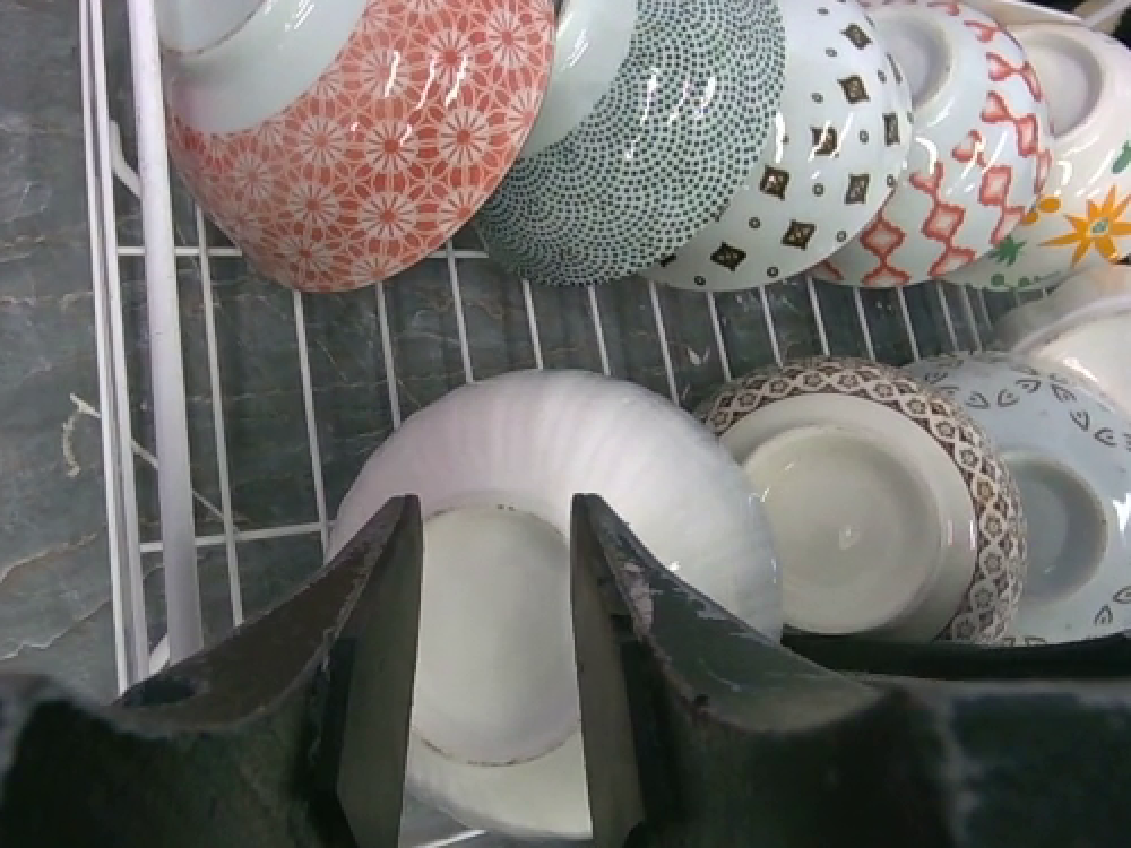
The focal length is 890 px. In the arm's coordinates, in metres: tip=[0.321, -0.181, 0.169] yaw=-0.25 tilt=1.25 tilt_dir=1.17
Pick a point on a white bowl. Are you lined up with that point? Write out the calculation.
White bowl: at (501, 453)
Spot straight below the gripper: (294, 607)
Gap right in the picture ≈ 0.018 m
Gap up in the picture ≈ 0.022 m
Picture right, in the arm's axes = (cos(yaw), sin(yaw)) = (cos(-0.25), sin(-0.25)) = (0.969, -0.247)
Picture up, in the arm's axes = (-sin(yaw), cos(yaw)) = (0.247, 0.969)
Move = gap right × picture right + gap up × picture up = 0.018 × (0.969, -0.247) + 0.022 × (0.247, 0.969) = (0.023, 0.017) m
New position = tip + move = (0.321, -0.181) + (0.023, 0.017) = (0.344, -0.164) m
Distance to move = √(0.023² + 0.017²) = 0.029 m
Lined up (within 0.02 m)? 0.029 ≥ 0.02, so no
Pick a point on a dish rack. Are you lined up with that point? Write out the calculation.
Dish rack: at (213, 539)
Spot straight below the gripper: (294, 607)
Gap right in the picture ≈ -0.028 m
Gap up in the picture ≈ 0.019 m
Picture right, in the arm's axes = (cos(yaw), sin(yaw)) = (cos(-0.25), sin(-0.25)) = (0.969, -0.247)
Picture up, in the arm's axes = (-sin(yaw), cos(yaw)) = (0.247, 0.969)
Move = gap right × picture right + gap up × picture up = -0.028 × (0.969, -0.247) + 0.019 × (0.247, 0.969) = (-0.022, 0.025) m
New position = tip + move = (0.321, -0.181) + (-0.022, 0.025) = (0.299, -0.156) m
Distance to move = √((-0.022)² + 0.025²) = 0.033 m
Lined up (within 0.02 m)? 0.033 ≥ 0.02, so no
